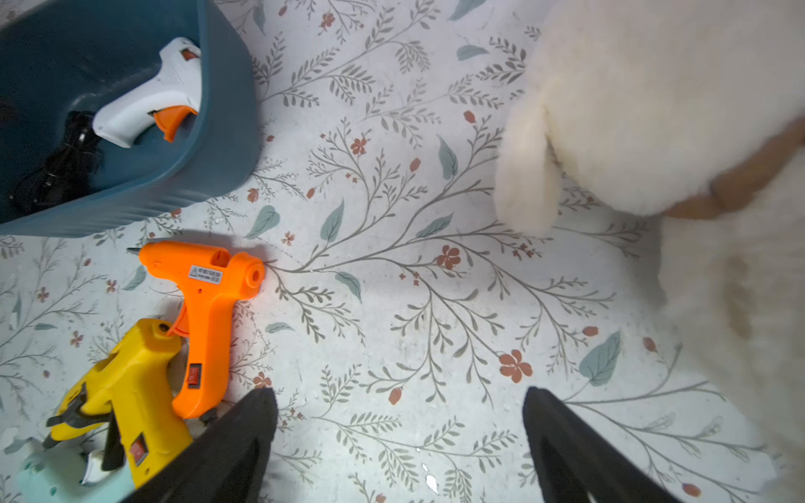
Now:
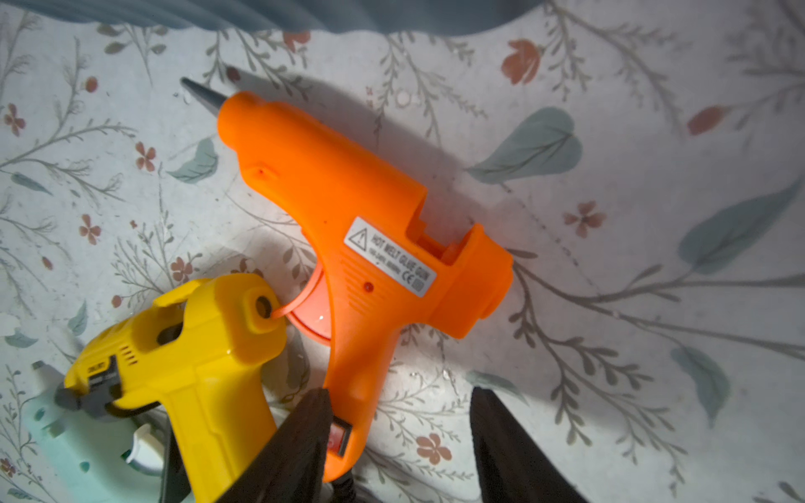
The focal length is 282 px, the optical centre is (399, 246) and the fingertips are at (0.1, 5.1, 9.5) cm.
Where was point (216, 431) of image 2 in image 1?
[134, 391]
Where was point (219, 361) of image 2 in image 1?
[138, 353]
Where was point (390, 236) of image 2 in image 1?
[204, 266]
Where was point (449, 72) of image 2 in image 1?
[231, 206]
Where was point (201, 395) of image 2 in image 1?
[127, 375]
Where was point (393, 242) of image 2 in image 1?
[205, 268]
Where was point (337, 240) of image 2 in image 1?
[186, 277]
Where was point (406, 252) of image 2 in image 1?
[210, 269]
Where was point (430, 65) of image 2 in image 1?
[224, 206]
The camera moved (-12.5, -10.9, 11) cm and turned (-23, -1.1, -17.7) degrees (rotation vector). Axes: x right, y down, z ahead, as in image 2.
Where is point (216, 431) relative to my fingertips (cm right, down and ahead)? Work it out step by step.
In image 1: (134, 391)
Lens distortion: small
Corrected for the turn = (134, 391) rotated by (23, 1.1, 17.7) degrees = (147, 190)
Shift in y = 190 - 431 = -241 px
Pixels from centre = 190 - 246 = -56 px
Depth = (focal length * move down - pixels from centre * move ahead) / shift = (282 * (-10.9) - (-56) * 11) / (-241) = (-3073.8 - (-616)) / (-241) = -2457.8 / (-241) = 10.2 cm
Right of the camera: about -6.6 cm
Down from the camera: about 6.3 cm
Offset = (right, down, depth) - fingertips = (-6.6, 6.3, 10.2) - (0.1, 5.1, 9.5) = (-6.7, 1.2, 0.7) cm
Between the fingers? no
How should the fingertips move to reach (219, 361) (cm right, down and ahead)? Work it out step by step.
In image 1: (138, 353)
Lens distortion: small
Corrected for the turn = (138, 353) rotated by (23, 1.1, 17.7) degrees = (148, 156)
Shift in y = 156 - 361 = -205 px
Pixels from centre = 156 - 246 = -90 px
Depth = (focal length * move down - pixels from centre * move ahead) / shift = (282 * (-10.9) - (-90) * 11) / (-205) = (-3073.8 - (-990)) / (-205) = -2083.8 / (-205) = 10.2 cm
Right of the camera: about -6.5 cm
Down from the camera: about 3.9 cm
Offset = (right, down, depth) - fingertips = (-6.5, 3.9, 10.2) - (0.1, 5.1, 9.5) = (-6.6, -1.2, 0.7) cm
Between the fingers? no
